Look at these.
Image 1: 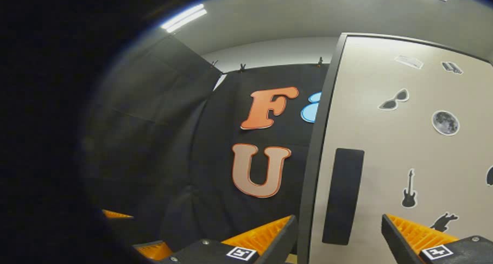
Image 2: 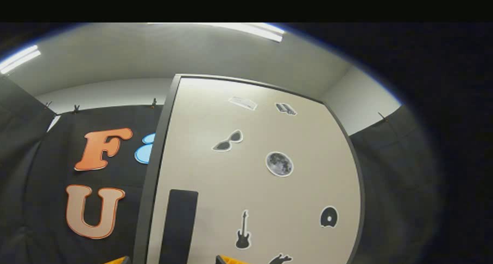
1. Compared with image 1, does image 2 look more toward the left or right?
Right.
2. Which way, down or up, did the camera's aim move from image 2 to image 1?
Down.
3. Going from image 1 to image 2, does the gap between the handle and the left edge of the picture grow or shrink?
Shrink.
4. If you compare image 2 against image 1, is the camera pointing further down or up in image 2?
Up.
